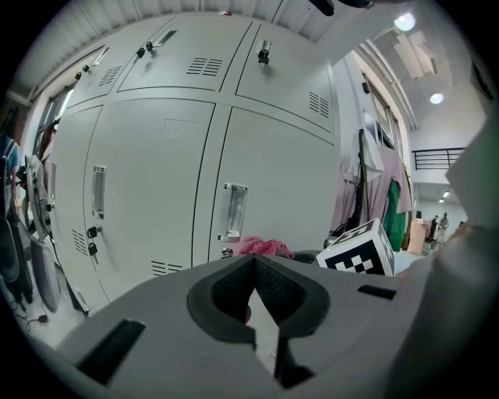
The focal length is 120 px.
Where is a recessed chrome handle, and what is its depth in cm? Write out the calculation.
Position in the image: (235, 193)
Edges: (227, 241), (236, 184)
Size in the image = sqrt((236 - 227)^2 + (241 - 184)^2) = 58 px
Actual size: about 10.7 cm
Depth = focal length * actual size / size in the image = 120 * 10.7 / 58 = 22.1 cm
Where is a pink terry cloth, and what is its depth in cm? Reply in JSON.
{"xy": [252, 244], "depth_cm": 20.8}
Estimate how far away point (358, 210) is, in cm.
62.0
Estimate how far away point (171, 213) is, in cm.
18.0
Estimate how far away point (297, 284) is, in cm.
6.0
